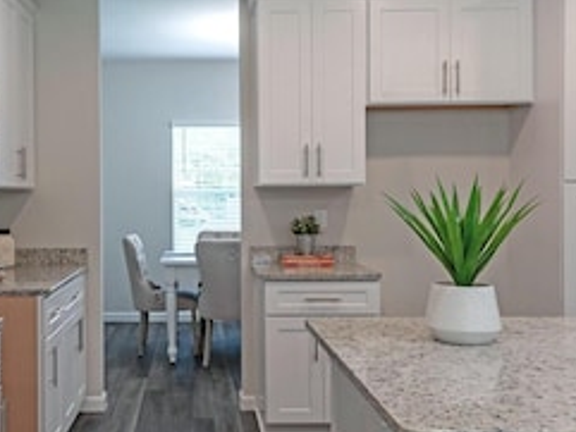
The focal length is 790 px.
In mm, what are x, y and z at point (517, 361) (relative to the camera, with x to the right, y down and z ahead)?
(525, 341, 1869)

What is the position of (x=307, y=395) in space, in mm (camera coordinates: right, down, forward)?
(91, 944, 4110)

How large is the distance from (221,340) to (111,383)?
1971mm

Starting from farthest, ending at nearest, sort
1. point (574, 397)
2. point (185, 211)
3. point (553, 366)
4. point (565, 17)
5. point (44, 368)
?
point (185, 211)
point (565, 17)
point (44, 368)
point (553, 366)
point (574, 397)

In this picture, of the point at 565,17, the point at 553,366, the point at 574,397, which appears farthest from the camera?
the point at 565,17

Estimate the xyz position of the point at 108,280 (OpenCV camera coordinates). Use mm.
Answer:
(-1878, 676, 8018)

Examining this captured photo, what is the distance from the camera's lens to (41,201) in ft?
14.8

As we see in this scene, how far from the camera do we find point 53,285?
352cm

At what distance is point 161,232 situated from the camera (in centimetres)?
806

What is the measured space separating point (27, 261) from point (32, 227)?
0.20 metres

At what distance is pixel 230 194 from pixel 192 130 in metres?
0.78

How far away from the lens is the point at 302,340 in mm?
4087

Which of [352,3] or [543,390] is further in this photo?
[352,3]

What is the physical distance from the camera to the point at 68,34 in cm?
458

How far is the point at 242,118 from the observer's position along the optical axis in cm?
473

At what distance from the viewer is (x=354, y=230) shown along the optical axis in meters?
4.67

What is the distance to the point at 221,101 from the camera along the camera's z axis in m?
8.15

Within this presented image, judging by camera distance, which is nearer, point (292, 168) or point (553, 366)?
point (553, 366)

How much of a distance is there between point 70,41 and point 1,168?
1.18 metres

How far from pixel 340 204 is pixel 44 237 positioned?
1.75 meters

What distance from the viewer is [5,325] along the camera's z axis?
321 centimetres

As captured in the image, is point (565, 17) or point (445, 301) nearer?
point (445, 301)

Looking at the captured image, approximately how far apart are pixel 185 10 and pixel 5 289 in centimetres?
320
